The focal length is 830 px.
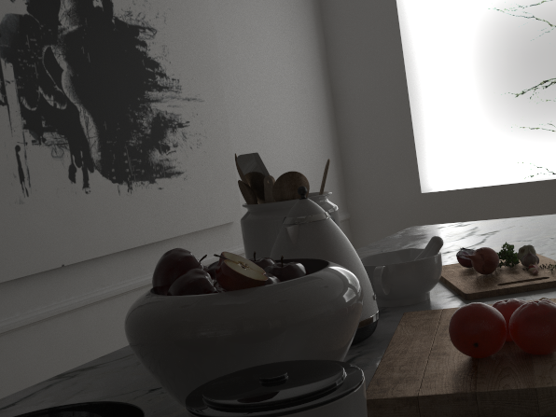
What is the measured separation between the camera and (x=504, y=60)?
4.56 meters

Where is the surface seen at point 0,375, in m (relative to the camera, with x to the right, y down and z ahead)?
(-0.83, 0.50, 2.54)

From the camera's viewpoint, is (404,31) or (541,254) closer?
(541,254)

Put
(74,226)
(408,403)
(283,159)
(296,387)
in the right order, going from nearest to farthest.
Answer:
(296,387)
(408,403)
(74,226)
(283,159)

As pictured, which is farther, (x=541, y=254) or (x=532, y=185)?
(x=532, y=185)

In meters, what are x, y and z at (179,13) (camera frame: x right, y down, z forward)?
(-0.40, -0.80, 3.42)

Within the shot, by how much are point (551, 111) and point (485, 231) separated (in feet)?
8.24

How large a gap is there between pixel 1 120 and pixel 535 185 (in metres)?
2.68

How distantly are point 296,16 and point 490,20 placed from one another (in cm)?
111

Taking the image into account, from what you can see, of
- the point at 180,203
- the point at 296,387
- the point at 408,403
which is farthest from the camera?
the point at 180,203

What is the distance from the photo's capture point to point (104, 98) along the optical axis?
2986mm

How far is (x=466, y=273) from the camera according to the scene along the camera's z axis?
1560 millimetres

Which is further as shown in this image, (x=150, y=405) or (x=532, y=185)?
(x=532, y=185)

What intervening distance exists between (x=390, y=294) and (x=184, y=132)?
2.11m

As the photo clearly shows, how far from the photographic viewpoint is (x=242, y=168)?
4.69 ft

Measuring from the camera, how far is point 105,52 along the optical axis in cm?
302

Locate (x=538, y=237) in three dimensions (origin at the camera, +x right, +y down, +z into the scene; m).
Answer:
(0.63, 0.07, 1.97)

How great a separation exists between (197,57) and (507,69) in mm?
1938

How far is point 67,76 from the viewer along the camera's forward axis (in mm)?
2842

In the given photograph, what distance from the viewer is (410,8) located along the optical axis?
4590mm

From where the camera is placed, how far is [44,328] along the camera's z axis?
271cm

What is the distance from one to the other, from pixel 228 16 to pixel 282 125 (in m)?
0.62

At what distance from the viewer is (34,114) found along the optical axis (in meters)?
2.70
